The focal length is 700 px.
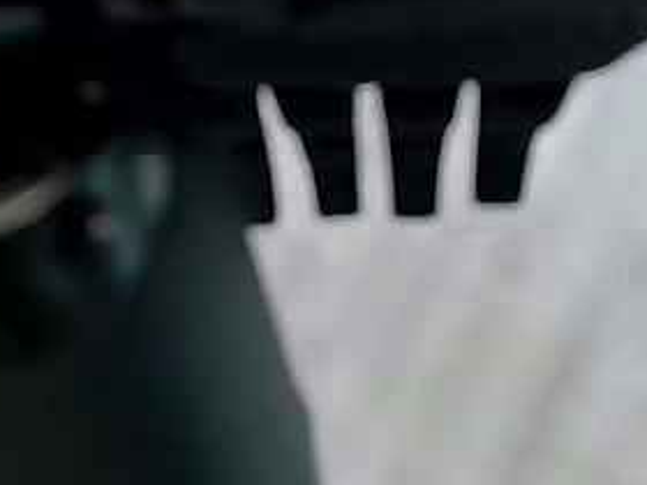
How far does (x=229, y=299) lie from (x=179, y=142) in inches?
0.55

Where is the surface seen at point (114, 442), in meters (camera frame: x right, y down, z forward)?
(-0.016, 0.015, 0.056)

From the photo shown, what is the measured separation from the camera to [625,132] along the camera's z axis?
605mm

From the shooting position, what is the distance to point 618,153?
0.60m

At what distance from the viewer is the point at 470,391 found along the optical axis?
1.905ft

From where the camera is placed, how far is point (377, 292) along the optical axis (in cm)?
63.3

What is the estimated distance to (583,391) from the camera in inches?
21.75

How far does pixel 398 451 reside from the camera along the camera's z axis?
1.921 feet

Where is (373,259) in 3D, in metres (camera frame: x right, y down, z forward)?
(0.047, 0.016, 0.644)

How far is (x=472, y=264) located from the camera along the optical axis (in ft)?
2.01

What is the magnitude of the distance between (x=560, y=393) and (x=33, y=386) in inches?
22.07

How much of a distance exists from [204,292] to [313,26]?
0.02 meters

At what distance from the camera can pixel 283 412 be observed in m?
0.07

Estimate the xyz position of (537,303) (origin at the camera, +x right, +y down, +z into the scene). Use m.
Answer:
(0.184, 0.053, 0.584)

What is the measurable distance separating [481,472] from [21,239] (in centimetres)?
56.3

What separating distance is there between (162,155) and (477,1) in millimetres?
26

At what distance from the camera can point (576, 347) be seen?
0.56 metres

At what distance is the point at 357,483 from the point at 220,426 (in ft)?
1.84
